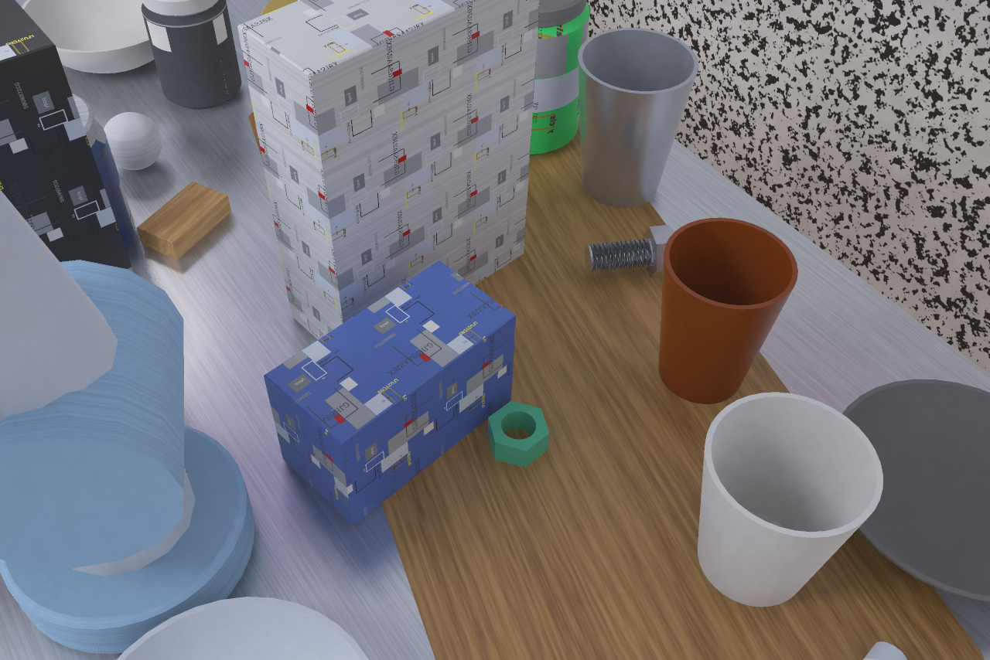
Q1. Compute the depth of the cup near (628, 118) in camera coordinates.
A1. roughly 65.8 cm

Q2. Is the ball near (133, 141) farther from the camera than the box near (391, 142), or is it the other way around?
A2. the ball

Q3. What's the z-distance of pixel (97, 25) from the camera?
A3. roughly 87.0 cm

